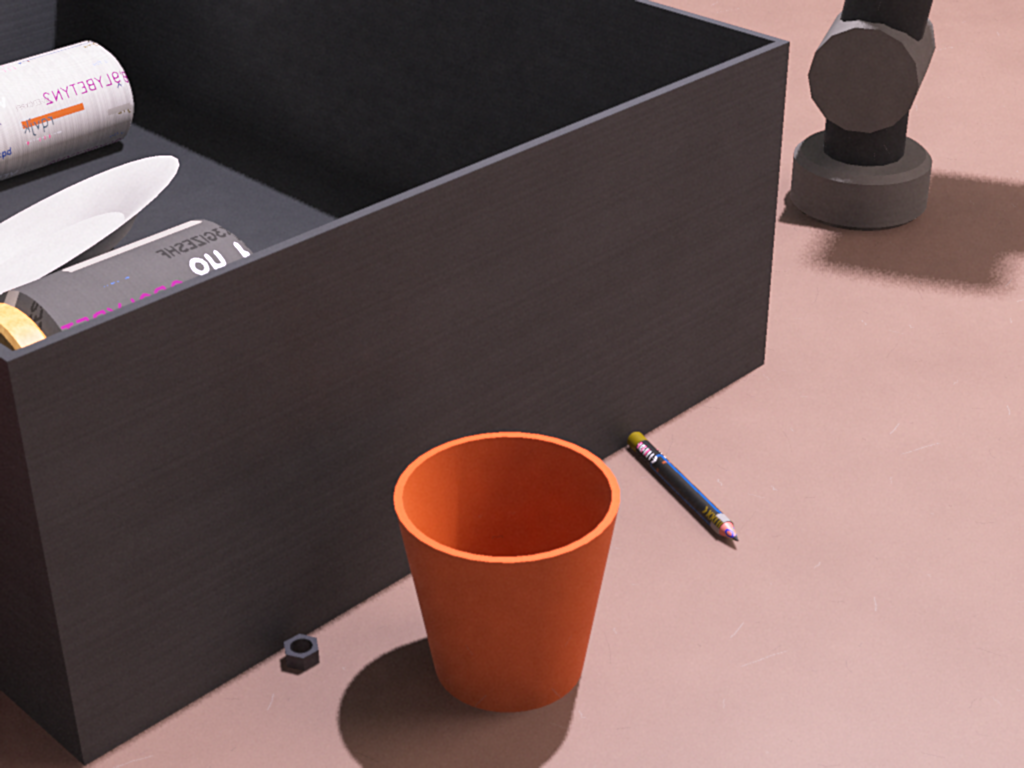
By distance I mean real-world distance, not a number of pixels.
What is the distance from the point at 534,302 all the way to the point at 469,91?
10.38 inches

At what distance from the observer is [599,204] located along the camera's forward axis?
703 millimetres

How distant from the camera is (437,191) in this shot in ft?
2.066

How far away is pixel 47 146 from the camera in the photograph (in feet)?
3.382

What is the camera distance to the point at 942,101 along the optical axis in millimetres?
1149

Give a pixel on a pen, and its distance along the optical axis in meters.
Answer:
(682,486), 0.743 meters

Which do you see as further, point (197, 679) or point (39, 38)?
point (39, 38)

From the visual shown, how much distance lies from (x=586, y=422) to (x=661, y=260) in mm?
80

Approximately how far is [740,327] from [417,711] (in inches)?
11.14

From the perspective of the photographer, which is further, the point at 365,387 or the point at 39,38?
the point at 39,38

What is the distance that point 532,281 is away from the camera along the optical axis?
69.0 cm

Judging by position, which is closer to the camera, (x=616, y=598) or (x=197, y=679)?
(x=197, y=679)

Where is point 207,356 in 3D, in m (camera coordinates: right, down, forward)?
(-0.105, -0.009, 0.577)

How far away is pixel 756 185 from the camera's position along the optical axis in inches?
30.83

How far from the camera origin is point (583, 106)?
0.865m

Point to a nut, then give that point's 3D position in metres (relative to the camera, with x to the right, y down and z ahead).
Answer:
[301,646], at (-0.083, 0.103, 0.658)

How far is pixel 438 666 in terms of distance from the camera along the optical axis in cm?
63.6

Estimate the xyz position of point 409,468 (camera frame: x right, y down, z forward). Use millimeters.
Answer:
(-38, 32, 627)

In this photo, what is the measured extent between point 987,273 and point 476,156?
11.50 inches
